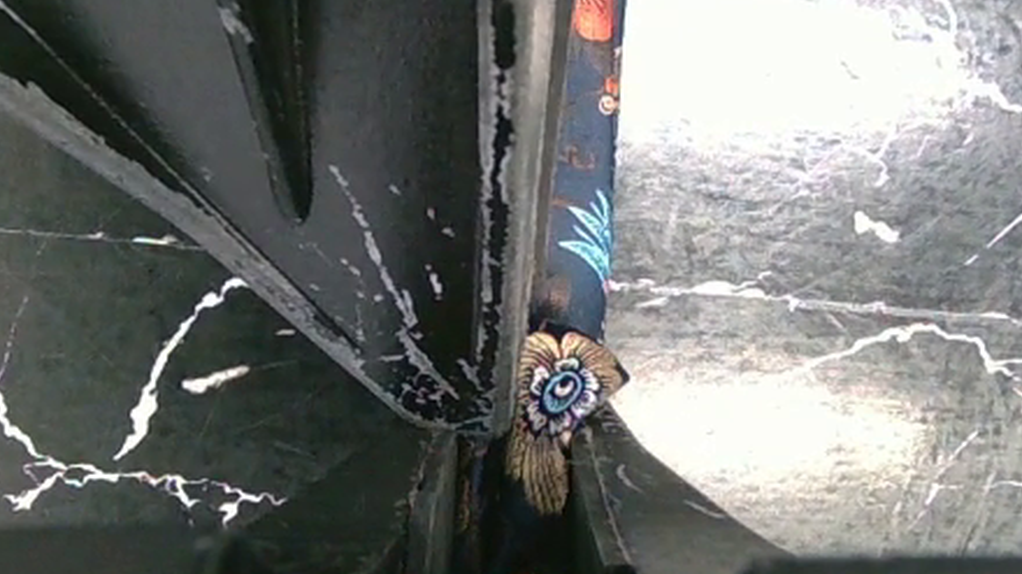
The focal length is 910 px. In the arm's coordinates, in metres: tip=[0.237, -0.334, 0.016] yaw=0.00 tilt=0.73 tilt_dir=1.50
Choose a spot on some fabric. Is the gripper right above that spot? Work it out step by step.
Fabric: pixel (512, 554)
Spot straight below the gripper: (521, 395)
Offset right in the picture ≈ -0.002 m
Offset up in the picture ≈ -0.016 m
Picture right, in the arm's axes = (cos(yaw), sin(yaw)) = (cos(0.00), sin(0.00)) = (1.000, 0.000)
Picture up, in the arm's axes = (-sin(yaw), cos(yaw)) = (0.000, 1.000)
Move = offset right × picture right + offset up × picture up = -0.002 × (1.000, 0.000) + (-0.016) × (0.000, 1.000) = (-0.002, -0.016) m
Target = tip + move = (0.237, -0.334) + (-0.002, -0.016) = (0.235, -0.350) m
Distance to move = √((-0.002)² + (-0.016)²) = 0.016 m
Lined up (within 0.02 m)? 0.016 < 0.02, so yes
